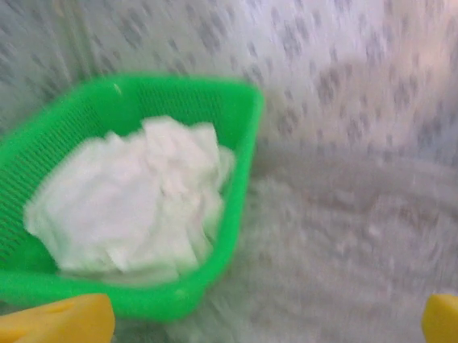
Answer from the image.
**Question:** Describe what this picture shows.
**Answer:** A green plastic basket holding crumpled white material sits on a greyish surface in front of a patterned backdrop, with yellow gripper tips at the bottom corners.

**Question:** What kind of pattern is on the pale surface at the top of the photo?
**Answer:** It has scattered grey-blue, flower-like or leafy blotches on a pale background.

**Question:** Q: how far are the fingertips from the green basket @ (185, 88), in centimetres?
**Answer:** 44.2 cm

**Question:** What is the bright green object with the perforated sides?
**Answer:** A plastic basket

